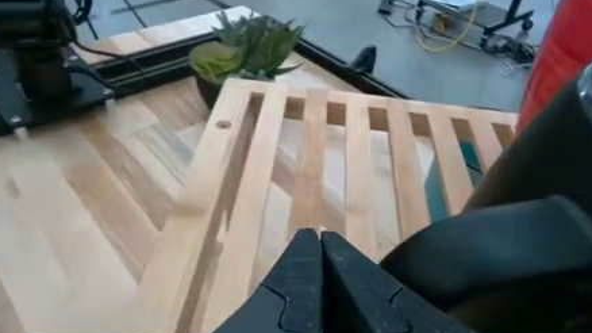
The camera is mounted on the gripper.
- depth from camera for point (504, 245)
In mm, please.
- 92 mm
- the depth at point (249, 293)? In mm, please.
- 186 mm
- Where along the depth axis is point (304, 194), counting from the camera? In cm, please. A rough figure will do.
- 24 cm
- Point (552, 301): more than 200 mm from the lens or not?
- no
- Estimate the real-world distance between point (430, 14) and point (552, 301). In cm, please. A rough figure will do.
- 383 cm
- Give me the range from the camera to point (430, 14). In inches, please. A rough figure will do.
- 140 in
